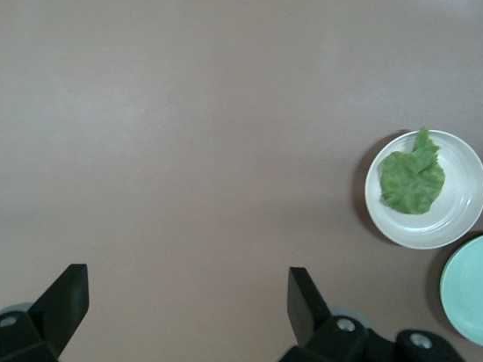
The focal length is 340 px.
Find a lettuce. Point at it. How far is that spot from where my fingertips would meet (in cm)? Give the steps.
Where the fingertips would meet: pixel (188, 283), depth ~ 16.4 cm
Lettuce: pixel (409, 180), depth ~ 56.5 cm
Forward = object depth - fingertip depth = 56.5 - 16.4 = 40.1 cm
Right of the fingertips ~ 34.4 cm
Down from the fingertips ~ -1.9 cm
Straight-line distance = sqrt(forward**2 + right**2 + down**2) = sqrt(40.1**2 + 34.4**2 + (-1.9)**2) = 52.9 cm
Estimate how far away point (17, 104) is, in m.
0.588
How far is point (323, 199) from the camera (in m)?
0.586
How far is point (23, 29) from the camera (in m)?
0.581
